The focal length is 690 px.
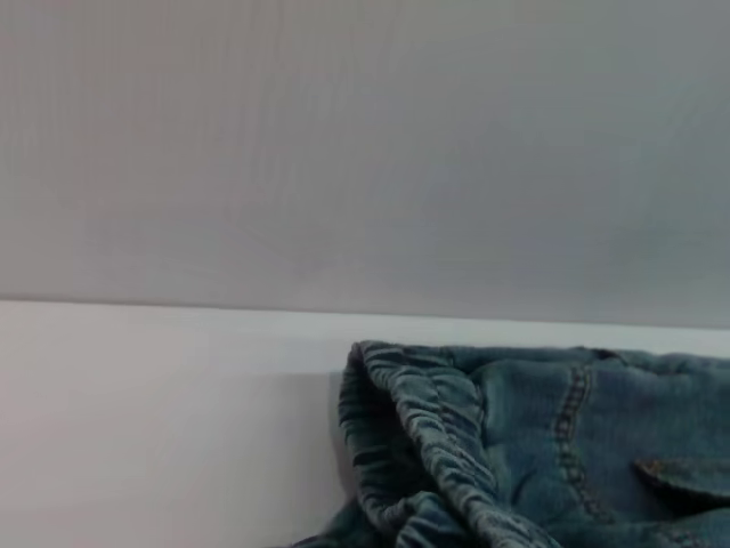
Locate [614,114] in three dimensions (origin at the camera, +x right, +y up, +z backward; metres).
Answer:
(0.106, 0.067, -0.288)

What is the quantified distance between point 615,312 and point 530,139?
0.14m

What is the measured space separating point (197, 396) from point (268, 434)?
0.113 ft

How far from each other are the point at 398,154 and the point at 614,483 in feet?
0.54

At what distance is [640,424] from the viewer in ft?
1.03

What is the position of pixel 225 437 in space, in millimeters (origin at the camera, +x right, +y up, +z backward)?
(-53, -65, -282)

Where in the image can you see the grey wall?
(365, 150)

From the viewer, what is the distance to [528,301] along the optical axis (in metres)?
0.37

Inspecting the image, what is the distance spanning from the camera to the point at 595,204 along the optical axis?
32.3 cm

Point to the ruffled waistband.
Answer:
(422, 434)

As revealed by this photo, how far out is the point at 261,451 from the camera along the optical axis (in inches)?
11.06

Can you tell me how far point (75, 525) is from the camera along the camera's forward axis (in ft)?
0.79

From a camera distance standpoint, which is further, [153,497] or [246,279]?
[246,279]

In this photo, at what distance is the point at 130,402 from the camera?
28.5 cm

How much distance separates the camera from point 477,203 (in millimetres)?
310

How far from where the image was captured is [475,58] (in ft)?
0.85

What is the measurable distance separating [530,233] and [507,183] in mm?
36

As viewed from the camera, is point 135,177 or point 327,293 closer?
point 135,177
